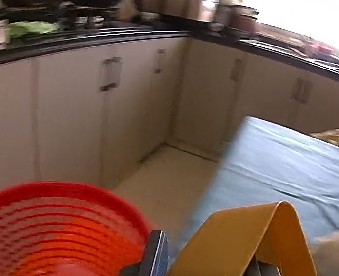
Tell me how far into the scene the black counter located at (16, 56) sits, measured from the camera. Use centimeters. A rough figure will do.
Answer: 70 cm
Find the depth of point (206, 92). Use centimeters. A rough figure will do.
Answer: 180 cm
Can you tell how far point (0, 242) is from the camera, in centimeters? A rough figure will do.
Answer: 28 cm
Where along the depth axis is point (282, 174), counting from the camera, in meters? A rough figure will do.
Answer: 0.43 m
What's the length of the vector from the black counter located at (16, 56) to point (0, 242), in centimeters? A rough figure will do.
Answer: 57 cm
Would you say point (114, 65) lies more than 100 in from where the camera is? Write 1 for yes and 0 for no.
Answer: 0
